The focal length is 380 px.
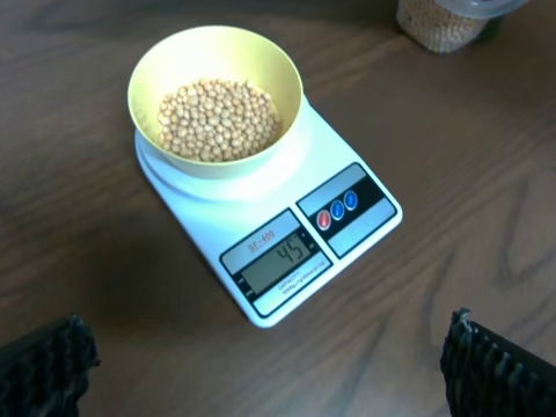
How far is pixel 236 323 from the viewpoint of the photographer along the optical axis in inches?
10.74

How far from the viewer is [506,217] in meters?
0.334

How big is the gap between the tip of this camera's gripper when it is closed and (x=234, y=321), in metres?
0.187

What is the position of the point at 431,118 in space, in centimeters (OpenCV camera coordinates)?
(15.1, -8.9, 37.3)

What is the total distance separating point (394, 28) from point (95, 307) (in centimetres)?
41.0

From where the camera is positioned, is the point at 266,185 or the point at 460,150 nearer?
the point at 266,185

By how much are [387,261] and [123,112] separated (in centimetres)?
26.6

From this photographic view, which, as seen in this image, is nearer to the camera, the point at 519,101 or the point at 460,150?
the point at 460,150

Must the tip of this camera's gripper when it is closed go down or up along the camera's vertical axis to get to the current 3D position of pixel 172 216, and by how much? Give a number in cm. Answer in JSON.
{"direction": "up", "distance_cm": 2.8}

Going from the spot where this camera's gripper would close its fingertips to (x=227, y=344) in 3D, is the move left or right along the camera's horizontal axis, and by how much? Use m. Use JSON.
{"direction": "left", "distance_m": 0.033}

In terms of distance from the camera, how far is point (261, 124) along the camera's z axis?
290 millimetres

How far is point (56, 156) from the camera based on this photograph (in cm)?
31.6

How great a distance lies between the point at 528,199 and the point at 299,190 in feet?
0.713

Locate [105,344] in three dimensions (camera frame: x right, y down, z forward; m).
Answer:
(-0.120, 0.095, 0.258)

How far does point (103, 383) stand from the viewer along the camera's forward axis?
0.813ft

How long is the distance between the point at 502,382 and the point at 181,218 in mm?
236

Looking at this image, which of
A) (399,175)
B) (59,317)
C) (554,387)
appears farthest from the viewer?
(399,175)

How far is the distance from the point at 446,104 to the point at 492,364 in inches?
14.01

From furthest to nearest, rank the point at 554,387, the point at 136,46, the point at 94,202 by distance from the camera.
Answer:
the point at 136,46, the point at 94,202, the point at 554,387

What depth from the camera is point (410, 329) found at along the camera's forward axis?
0.933ft

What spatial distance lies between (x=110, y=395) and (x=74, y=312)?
6.4 centimetres

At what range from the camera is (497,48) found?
0.427 m

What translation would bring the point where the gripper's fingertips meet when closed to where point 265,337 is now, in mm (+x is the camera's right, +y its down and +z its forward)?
(-6, 59, 176)

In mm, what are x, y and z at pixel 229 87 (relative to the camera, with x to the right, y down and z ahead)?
(-39, -97, 302)

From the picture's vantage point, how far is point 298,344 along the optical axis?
0.271 m

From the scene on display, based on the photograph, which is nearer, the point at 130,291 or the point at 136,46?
the point at 130,291

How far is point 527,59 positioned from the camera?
0.424 metres
